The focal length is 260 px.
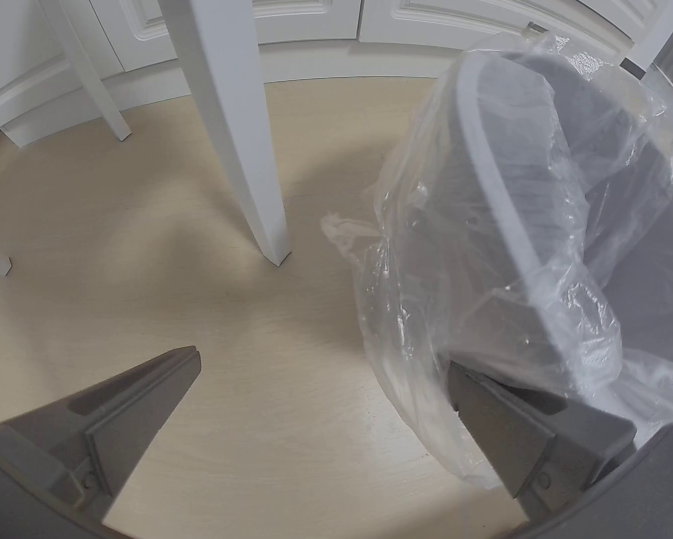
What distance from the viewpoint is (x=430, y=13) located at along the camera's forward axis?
285 mm

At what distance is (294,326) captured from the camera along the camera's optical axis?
285mm

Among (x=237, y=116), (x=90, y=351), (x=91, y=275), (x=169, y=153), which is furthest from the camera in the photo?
(x=169, y=153)

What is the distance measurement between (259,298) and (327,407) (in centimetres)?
14.0

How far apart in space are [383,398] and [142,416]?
259mm

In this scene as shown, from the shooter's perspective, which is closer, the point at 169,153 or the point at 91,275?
the point at 91,275

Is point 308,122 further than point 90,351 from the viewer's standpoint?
Yes

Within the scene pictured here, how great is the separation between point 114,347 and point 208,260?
6.51 inches

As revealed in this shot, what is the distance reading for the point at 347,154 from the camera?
357 mm

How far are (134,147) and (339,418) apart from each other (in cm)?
49.7

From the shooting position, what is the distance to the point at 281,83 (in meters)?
0.391

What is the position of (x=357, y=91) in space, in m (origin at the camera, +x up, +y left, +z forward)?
(0.319, -0.043, 0.400)

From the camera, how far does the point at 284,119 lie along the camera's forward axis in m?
0.365

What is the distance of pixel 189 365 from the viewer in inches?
3.50

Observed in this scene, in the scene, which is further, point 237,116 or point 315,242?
point 315,242

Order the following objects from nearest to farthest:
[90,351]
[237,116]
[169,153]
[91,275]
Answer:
[237,116]
[90,351]
[91,275]
[169,153]

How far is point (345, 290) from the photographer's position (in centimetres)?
30.3

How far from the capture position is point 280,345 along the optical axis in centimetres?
27.8

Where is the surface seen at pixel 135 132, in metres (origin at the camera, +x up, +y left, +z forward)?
(0.232, 0.355, 0.332)

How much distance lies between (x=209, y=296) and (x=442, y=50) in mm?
575

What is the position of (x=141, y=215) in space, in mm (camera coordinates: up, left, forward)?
(67, 271, 296)

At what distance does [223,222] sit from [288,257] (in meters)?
0.099

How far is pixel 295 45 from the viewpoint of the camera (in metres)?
0.321
